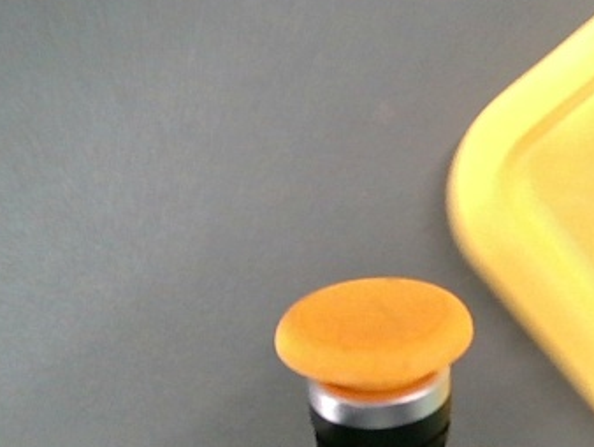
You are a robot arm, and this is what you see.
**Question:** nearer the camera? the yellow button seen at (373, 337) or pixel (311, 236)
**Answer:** The yellow button seen at (373, 337)

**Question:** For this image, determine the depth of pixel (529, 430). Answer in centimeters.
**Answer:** 26.2 cm

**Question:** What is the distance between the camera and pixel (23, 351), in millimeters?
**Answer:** 286 mm

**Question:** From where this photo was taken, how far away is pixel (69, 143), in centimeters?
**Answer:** 25.9 cm

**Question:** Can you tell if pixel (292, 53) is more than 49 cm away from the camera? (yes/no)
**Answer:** No

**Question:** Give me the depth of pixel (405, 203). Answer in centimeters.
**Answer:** 24.5 cm

